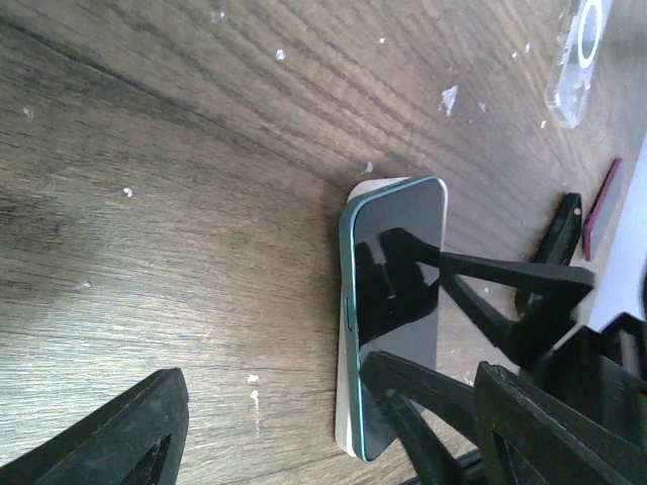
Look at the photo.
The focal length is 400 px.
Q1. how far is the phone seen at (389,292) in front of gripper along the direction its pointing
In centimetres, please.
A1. approximately 9.4 cm

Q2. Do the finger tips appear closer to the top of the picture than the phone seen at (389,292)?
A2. no

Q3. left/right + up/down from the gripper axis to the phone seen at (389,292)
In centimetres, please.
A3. right 3.0 cm; down 3.0 cm

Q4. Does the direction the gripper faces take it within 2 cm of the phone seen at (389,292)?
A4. no

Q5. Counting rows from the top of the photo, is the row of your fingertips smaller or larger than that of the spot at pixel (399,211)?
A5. larger

